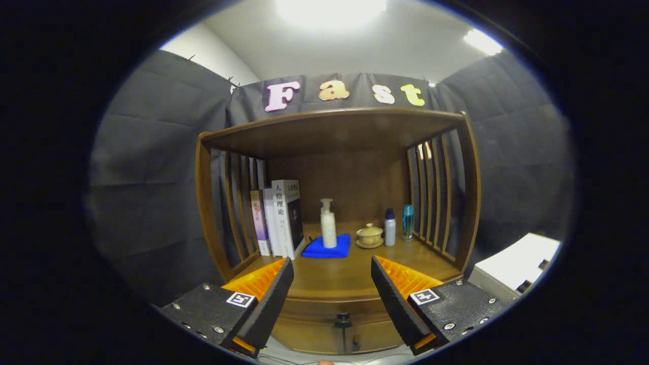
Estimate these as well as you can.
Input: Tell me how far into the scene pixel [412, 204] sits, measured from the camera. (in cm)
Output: 52.5 centimeters from the camera.
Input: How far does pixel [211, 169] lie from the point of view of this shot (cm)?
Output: I'd say 76.0 centimeters.
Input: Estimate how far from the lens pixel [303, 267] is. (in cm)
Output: Roughly 39.0 centimeters from the viewpoint.
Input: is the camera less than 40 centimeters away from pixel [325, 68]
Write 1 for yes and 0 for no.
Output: 0
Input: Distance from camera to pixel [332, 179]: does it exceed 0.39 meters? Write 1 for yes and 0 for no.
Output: 1
